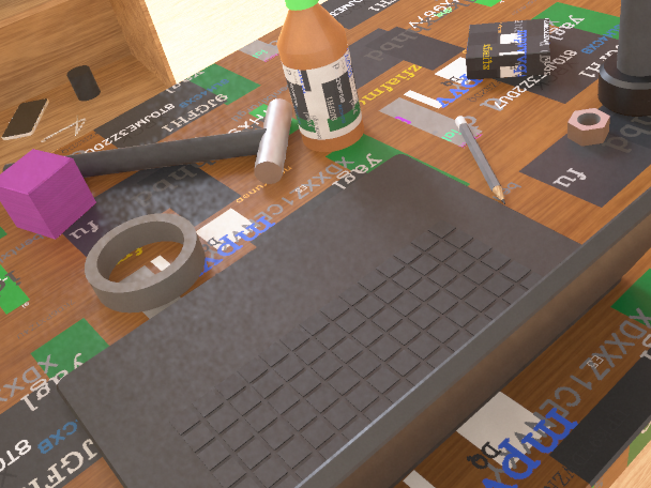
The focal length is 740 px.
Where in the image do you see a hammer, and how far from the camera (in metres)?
[201,150], 0.739 metres

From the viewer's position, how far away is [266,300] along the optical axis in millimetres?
573

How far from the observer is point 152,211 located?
28.04 inches

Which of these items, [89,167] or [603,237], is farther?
[89,167]

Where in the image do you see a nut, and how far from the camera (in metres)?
(588, 126), 0.644 metres

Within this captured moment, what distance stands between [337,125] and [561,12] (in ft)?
1.080

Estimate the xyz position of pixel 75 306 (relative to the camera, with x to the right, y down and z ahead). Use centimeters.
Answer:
(-21.1, 5.3, 63.2)

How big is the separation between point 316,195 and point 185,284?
0.147 m

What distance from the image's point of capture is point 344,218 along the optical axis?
2.056 feet

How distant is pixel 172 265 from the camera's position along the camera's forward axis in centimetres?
60.8

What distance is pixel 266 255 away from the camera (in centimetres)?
61.2

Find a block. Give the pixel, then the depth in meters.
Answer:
[43,193], 0.686 meters

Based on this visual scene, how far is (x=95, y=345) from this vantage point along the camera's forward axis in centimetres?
59.2

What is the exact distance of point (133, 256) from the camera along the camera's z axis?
66.7 centimetres

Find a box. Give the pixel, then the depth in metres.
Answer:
(509,49), 0.751 metres

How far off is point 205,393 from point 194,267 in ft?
0.446

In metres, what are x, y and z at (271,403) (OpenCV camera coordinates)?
(-0.036, 0.108, 0.497)

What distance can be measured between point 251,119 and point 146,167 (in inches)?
4.92

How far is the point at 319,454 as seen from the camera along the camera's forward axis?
1.513 feet

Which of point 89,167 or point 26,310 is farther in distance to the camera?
point 89,167
